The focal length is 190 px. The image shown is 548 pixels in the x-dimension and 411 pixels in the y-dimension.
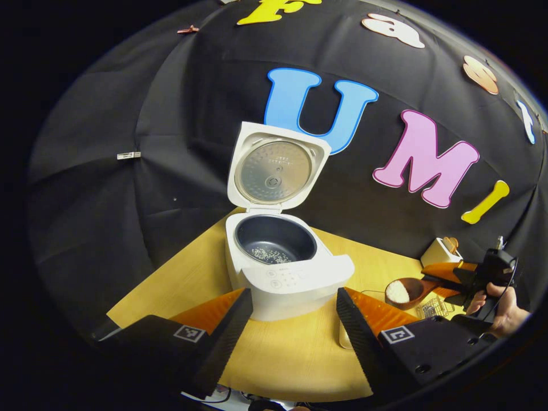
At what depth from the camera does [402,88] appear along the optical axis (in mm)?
333

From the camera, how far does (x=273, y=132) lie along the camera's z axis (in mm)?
377

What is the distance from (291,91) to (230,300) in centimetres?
59.5

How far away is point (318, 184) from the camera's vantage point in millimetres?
626

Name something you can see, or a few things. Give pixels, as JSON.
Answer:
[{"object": "pale wooden table", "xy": [296, 354]}]

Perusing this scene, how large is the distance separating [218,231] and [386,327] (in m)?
0.644

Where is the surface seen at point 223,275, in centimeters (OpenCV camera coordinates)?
(-14.3, 21.4, 45.7)

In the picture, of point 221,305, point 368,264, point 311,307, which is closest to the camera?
point 221,305

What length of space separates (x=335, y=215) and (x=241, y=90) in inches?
24.89

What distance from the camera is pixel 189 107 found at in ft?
1.910

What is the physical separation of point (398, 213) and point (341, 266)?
0.438 metres

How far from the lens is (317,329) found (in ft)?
1.075

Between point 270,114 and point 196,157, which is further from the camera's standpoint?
point 196,157

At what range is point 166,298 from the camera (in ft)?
1.066

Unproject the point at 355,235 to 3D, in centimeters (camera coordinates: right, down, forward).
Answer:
(34.3, 14.4, 71.1)

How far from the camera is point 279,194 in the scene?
51.6 cm

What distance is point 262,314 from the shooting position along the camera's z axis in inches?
11.89

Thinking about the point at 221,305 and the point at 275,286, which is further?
the point at 275,286
